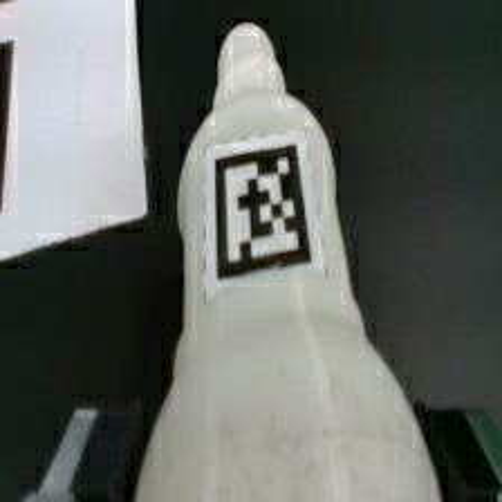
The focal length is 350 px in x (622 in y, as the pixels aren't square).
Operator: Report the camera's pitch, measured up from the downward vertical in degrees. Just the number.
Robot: 27
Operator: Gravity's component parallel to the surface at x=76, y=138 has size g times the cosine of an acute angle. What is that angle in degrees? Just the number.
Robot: 87
